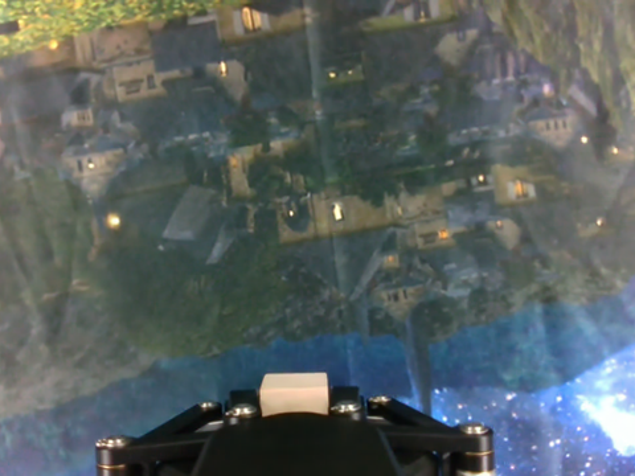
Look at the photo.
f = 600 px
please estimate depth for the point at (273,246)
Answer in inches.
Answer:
The point at (273,246) sits about 11.1 in away.
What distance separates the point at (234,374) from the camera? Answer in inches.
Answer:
Looks like 11.1 in.
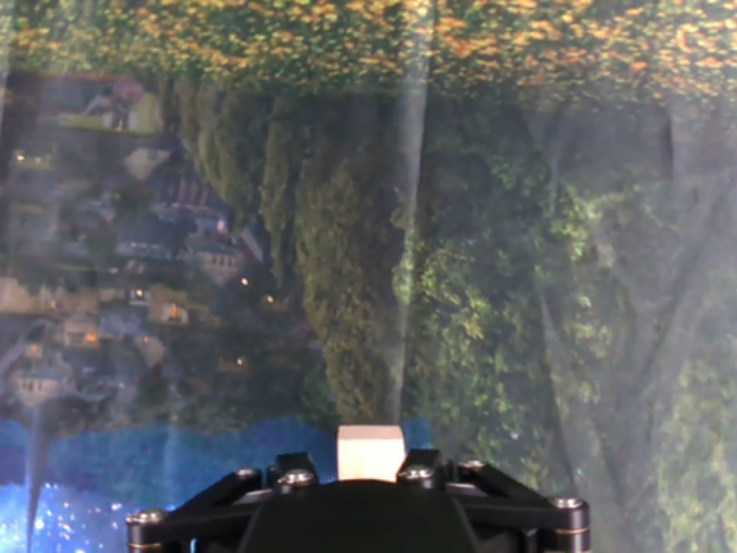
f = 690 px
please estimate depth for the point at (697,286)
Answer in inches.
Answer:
The point at (697,286) sits about 13.3 in away.
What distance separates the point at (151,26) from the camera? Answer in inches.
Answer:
Looks like 13.1 in.
